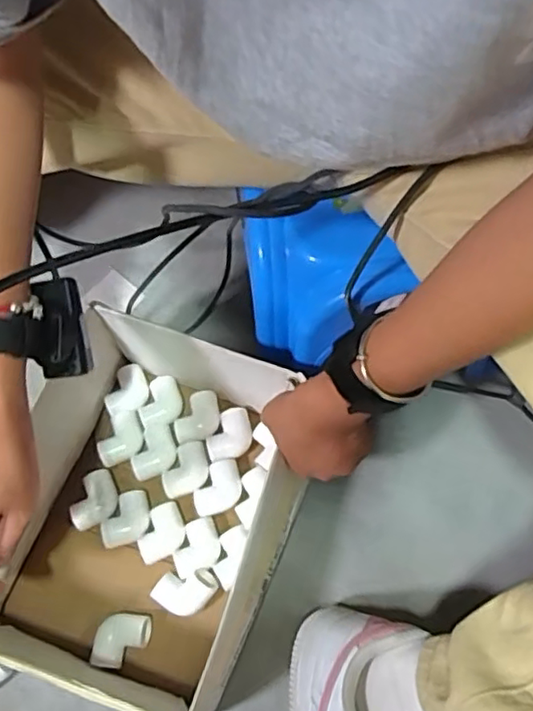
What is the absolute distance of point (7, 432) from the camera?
40.5 cm

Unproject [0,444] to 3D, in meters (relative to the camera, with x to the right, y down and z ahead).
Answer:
(-0.173, 0.058, 0.406)

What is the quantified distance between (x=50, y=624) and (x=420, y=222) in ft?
1.511

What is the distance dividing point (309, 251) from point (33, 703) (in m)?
0.451

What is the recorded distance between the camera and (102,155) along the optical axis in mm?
468

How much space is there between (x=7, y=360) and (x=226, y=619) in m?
0.235

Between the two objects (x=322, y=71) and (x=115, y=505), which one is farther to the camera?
(x=115, y=505)

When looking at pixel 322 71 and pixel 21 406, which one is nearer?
pixel 322 71

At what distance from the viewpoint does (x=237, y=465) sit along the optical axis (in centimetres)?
59.3

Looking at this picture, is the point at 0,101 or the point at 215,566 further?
the point at 215,566

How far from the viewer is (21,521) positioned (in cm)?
42.0

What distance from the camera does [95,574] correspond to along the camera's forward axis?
0.572 meters

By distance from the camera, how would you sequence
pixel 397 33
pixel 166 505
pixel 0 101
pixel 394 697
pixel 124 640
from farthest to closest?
1. pixel 166 505
2. pixel 124 640
3. pixel 394 697
4. pixel 0 101
5. pixel 397 33

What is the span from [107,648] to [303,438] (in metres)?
0.259

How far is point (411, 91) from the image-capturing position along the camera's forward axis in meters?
0.239

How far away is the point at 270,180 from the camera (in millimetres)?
465

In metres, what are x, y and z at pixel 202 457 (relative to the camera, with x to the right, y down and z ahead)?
(-0.061, 0.097, 0.590)

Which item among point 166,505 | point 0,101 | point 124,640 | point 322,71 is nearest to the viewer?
point 322,71

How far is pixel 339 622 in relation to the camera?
480 mm

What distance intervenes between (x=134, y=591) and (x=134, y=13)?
472 millimetres

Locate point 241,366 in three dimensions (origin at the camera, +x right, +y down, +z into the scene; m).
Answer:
(-0.022, 0.010, 0.547)

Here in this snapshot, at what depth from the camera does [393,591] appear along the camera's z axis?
0.551m

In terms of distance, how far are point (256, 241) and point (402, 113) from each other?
0.271 metres
